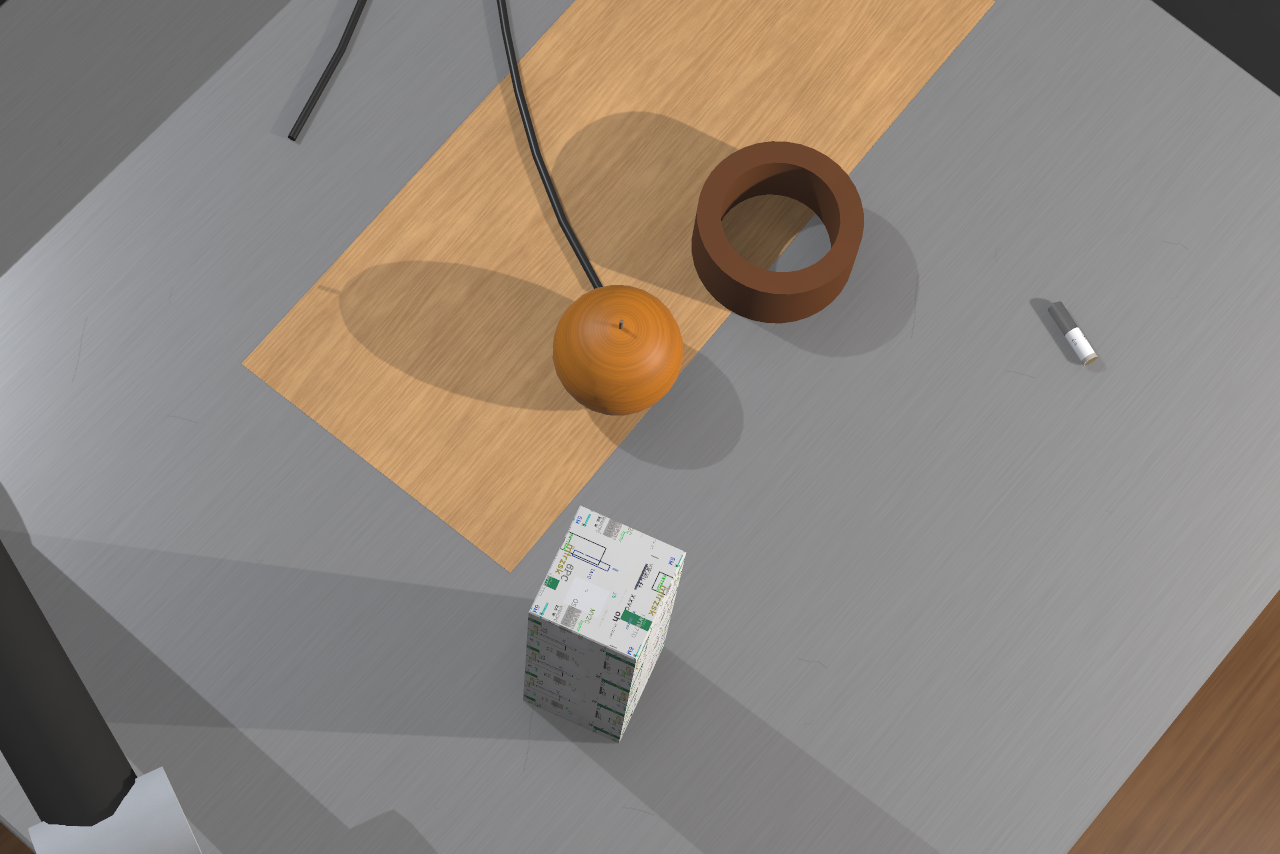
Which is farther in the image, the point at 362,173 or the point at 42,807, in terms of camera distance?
the point at 362,173

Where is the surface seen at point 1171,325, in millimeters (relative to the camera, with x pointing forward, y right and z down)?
(1754, 345, -66)

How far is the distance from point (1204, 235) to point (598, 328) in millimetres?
421

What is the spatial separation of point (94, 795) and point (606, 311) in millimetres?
576

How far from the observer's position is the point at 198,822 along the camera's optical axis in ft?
5.27

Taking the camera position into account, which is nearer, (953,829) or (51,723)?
(51,723)

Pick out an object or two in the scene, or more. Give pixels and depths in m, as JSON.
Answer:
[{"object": "box", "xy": [600, 623], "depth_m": 1.463}]

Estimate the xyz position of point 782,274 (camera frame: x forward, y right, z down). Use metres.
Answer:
(1.698, 0.090, -0.096)

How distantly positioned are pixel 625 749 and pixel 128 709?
30.1cm

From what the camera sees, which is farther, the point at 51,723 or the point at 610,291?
the point at 610,291

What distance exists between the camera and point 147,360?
170.6cm

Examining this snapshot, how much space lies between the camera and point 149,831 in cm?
117.0

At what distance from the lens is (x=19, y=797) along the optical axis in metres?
1.61

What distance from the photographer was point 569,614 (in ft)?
4.80

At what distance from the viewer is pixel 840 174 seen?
1.72m

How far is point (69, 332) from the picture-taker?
171.0 cm

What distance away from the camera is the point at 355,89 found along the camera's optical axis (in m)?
1.78

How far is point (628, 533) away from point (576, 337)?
0.21 m
